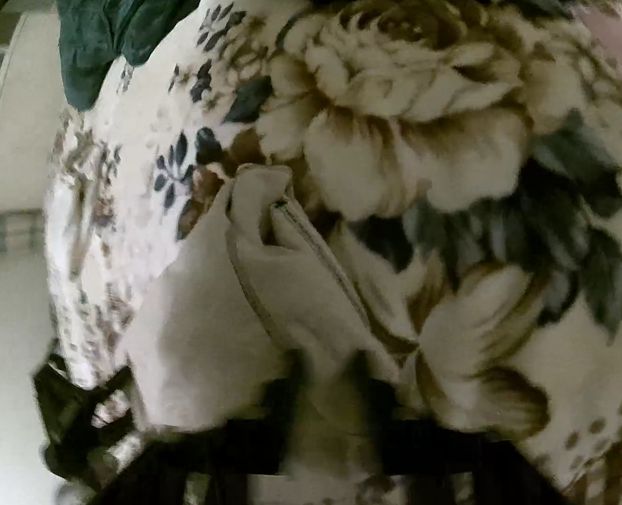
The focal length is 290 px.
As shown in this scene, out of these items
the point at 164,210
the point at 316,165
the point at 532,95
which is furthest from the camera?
the point at 164,210

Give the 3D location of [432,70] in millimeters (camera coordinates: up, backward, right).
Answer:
(123, -148, 76)

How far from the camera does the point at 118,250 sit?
0.38 metres

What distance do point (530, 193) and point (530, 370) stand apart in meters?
0.10

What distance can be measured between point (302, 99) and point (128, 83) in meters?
0.42

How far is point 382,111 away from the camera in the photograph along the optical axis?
0.551 feet

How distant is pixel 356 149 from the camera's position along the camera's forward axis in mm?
178

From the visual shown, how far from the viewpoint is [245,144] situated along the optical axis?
0.23 m

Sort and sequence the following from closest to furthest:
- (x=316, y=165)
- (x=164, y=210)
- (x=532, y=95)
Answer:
(x=532, y=95) → (x=316, y=165) → (x=164, y=210)

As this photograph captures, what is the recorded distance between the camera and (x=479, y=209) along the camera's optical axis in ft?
0.46

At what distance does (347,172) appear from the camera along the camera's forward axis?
0.18m

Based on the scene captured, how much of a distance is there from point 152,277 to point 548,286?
387mm

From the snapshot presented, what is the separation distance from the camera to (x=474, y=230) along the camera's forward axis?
0.14 meters

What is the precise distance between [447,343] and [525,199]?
0.10m

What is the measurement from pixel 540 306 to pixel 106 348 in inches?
27.03

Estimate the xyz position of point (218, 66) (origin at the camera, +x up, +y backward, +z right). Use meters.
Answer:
(0.203, -0.249, -0.101)

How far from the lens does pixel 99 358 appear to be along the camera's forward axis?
1.694ft

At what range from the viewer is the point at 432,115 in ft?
0.50

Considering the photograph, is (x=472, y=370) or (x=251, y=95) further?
(x=251, y=95)

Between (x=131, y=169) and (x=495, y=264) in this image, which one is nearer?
(x=495, y=264)

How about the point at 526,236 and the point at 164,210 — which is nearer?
the point at 526,236

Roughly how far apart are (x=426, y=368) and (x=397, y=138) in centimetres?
14.4

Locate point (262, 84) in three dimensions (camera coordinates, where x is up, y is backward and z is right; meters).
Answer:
(0.150, -0.220, -0.045)
